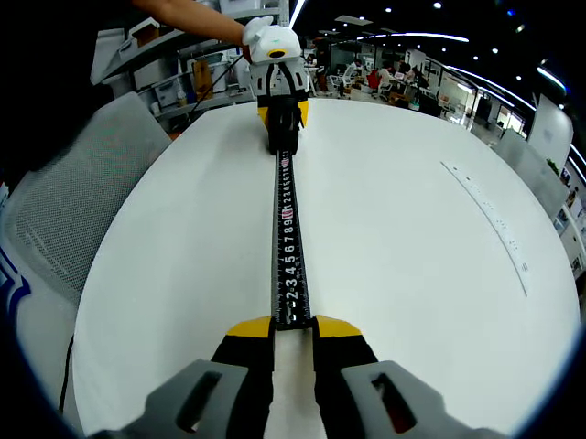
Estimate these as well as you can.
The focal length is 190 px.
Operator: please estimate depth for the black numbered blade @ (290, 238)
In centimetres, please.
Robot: 16.0 cm
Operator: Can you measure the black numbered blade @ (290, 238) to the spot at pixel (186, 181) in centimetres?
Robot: 19.2 cm
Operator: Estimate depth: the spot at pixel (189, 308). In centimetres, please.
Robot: 12.8 cm
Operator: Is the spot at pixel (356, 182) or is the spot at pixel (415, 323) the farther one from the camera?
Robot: the spot at pixel (356, 182)
